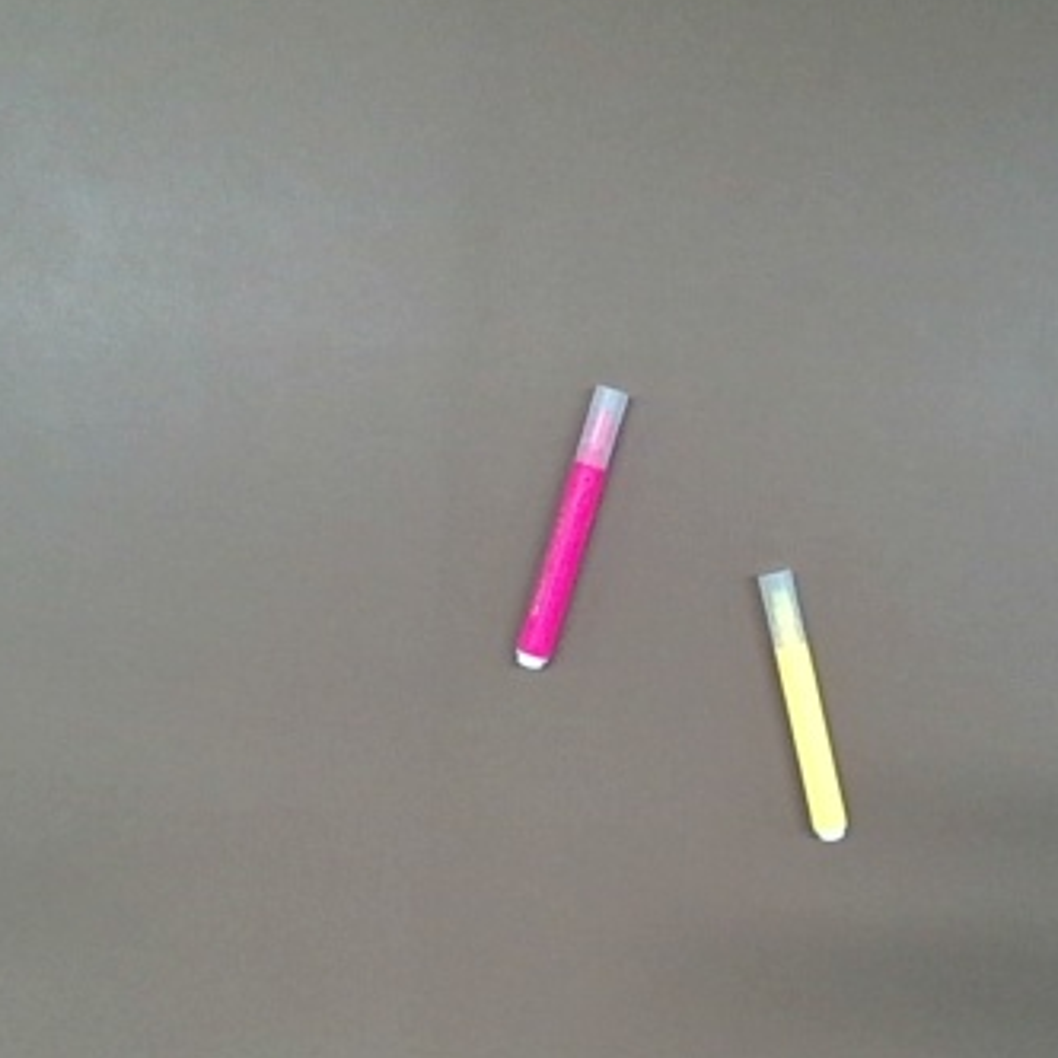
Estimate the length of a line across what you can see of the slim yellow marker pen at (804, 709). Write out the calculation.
Physical span ≈ 13.2 cm
Edges: (775, 571), (833, 839)
Span in pixels = sqrt((833 - 775)^2 + (839 - 571)^2) = 274 px
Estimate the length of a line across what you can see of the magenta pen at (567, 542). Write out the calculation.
Physical span ≈ 13.4 cm
Edges: (528, 668), (615, 391)
Span in pixels = sqrt((615 - 528)^2 + (668 - 391)^2) = 290 px
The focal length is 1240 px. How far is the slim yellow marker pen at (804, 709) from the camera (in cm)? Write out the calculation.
Depth = focal length * physical span / span in pixels = 1240 * 13.2 / 274 = 59.7 cm
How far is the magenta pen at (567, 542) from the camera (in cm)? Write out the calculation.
Depth = focal length * physical span / span in pixels = 1240 * 13.4 / 290 = 57.3 cm
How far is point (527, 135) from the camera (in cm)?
54.5
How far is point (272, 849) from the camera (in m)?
0.61
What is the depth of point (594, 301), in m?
0.56
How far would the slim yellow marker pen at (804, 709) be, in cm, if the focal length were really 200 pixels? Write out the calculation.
Depth = focal length * physical span / span in pixels = 200 * 13.2 / 274 = 9.6 cm
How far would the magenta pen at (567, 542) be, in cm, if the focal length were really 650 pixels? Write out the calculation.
Depth = focal length * physical span / span in pixels = 650 * 13.4 / 290 = 30.0 cm
